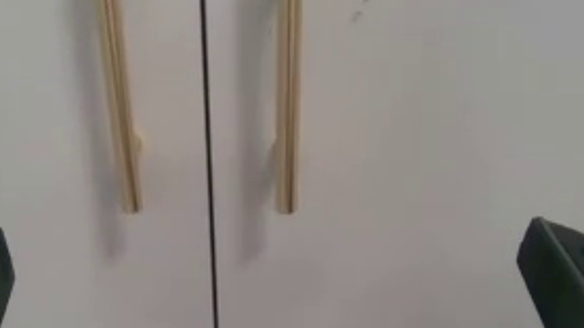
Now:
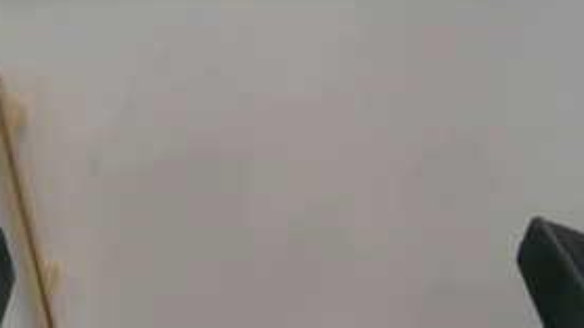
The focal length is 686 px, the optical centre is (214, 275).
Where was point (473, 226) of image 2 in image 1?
out of view
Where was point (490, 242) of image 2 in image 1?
out of view
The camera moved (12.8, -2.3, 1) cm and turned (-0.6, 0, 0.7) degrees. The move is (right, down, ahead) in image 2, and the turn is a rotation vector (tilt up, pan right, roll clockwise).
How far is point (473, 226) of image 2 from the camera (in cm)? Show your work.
Match in image 1: out of view, so can't triangulate
Depth ≈ 34.2 cm
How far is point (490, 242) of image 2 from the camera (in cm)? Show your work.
Match in image 1: out of view, so can't triangulate
Depth ≈ 34.8 cm
